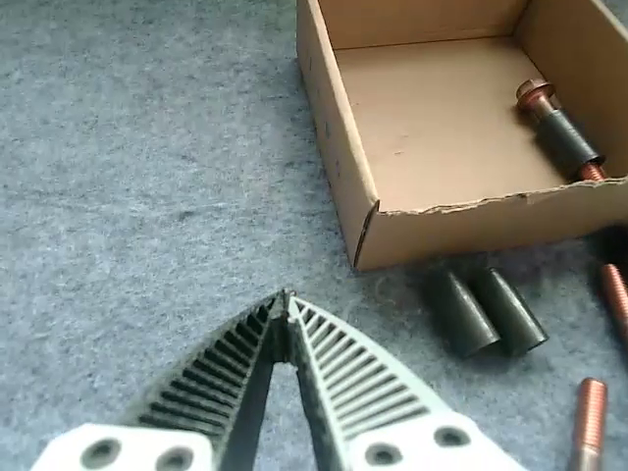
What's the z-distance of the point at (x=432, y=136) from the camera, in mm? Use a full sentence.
The image puts the point at (x=432, y=136) at a depth of 241 mm.
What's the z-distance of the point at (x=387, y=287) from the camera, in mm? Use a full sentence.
The image puts the point at (x=387, y=287) at a depth of 197 mm.
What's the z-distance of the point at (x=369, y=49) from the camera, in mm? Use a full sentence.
The image puts the point at (x=369, y=49) at a depth of 275 mm.
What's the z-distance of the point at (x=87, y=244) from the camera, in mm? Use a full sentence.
The image puts the point at (x=87, y=244) at a depth of 203 mm.
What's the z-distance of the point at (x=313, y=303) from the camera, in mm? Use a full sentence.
The image puts the point at (x=313, y=303) at a depth of 192 mm.
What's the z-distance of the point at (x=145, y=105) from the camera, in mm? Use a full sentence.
The image puts the point at (x=145, y=105) at a depth of 249 mm.
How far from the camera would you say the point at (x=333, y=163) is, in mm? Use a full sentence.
In this image, the depth of the point at (x=333, y=163) is roughly 207 mm.
